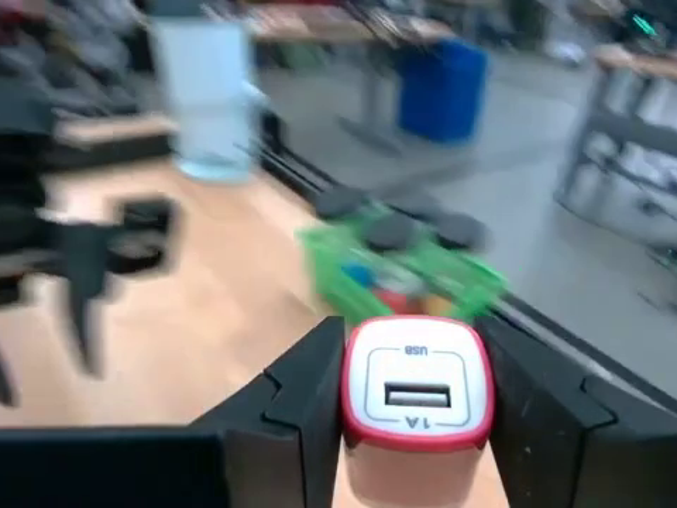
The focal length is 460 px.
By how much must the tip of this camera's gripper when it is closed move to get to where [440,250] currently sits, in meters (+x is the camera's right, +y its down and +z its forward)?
(0.069, -0.022, 0.269)

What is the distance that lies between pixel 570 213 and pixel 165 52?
7.517ft

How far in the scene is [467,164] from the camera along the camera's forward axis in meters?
2.785

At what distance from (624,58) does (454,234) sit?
2104 millimetres

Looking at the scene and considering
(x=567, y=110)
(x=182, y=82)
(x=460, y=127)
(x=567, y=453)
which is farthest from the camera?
(x=567, y=110)

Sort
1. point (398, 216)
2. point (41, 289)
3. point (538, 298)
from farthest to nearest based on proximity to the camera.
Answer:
point (538, 298), point (41, 289), point (398, 216)

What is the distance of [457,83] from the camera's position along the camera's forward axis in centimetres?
276.7

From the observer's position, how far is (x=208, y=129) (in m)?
0.581

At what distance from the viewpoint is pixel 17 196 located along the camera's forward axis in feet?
0.804

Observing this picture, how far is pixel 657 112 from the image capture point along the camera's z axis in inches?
98.15

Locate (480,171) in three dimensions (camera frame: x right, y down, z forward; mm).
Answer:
(855, -497, 2712)

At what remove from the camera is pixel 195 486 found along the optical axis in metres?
0.037

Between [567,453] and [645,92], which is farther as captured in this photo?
[645,92]

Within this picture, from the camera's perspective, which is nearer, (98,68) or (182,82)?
(182,82)

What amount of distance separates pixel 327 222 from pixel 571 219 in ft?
7.425

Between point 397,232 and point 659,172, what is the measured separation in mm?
2784

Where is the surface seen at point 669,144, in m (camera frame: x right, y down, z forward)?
(1.480, -0.490, 1.953)

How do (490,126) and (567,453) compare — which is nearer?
(567,453)

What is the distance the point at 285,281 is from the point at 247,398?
0.382 metres

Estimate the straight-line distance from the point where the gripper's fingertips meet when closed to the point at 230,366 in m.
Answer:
0.273

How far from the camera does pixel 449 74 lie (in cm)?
274.1

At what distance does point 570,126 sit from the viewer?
3615 millimetres

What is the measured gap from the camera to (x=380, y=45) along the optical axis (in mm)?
2697

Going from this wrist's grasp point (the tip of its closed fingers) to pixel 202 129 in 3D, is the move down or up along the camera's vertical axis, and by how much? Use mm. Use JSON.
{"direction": "up", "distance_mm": 175}

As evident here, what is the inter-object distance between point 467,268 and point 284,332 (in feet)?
0.532

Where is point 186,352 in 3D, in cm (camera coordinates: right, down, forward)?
(-11.8, 7.7, 36.4)

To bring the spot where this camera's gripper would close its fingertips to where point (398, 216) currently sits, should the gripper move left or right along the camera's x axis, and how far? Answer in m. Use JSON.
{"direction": "right", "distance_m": 0.029}
